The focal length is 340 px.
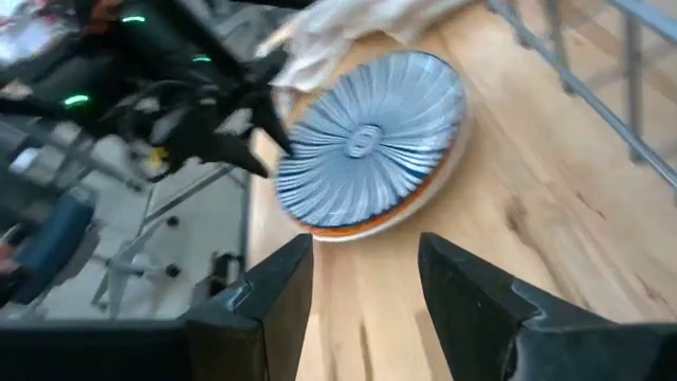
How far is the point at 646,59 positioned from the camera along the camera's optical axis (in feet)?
0.830

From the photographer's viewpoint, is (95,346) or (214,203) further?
(214,203)

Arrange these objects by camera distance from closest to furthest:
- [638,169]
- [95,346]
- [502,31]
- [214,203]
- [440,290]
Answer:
[95,346] → [440,290] → [638,169] → [502,31] → [214,203]

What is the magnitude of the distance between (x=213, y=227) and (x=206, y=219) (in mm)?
110

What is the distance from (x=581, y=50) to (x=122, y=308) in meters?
2.447

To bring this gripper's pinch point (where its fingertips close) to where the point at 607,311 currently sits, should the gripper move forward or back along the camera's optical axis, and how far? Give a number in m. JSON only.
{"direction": "forward", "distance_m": 0.085}

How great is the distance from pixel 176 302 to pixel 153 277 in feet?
1.182

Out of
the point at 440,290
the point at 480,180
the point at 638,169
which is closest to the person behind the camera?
the point at 440,290

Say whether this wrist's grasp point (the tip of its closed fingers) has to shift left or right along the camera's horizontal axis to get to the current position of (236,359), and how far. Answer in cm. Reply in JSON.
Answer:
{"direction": "left", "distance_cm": 2.5}

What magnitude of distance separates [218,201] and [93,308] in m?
0.950

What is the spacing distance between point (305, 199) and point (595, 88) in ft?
0.880

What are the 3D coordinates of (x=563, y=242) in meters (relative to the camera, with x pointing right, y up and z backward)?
(0.148, -0.034, -0.225)

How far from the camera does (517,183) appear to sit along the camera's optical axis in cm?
26.4

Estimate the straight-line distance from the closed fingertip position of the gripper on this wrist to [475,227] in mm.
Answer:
183

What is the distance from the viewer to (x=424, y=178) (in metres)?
0.275

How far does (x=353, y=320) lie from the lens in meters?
0.287

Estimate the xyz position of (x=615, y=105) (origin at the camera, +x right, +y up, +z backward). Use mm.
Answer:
(203, 63, -250)

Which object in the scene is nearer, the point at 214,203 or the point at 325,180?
the point at 325,180

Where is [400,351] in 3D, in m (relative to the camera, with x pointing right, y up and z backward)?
(0.044, -0.118, -0.251)

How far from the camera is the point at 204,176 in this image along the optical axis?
7.545ft

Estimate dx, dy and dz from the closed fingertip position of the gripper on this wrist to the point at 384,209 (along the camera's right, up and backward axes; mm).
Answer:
(27, 4, -177)

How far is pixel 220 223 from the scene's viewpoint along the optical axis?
6.248ft

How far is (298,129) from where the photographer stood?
0.424 metres

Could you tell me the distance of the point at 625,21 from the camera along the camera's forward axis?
279 mm

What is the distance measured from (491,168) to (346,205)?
5.07 inches

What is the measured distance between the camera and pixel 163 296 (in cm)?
185.3

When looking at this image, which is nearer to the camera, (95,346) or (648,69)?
(95,346)
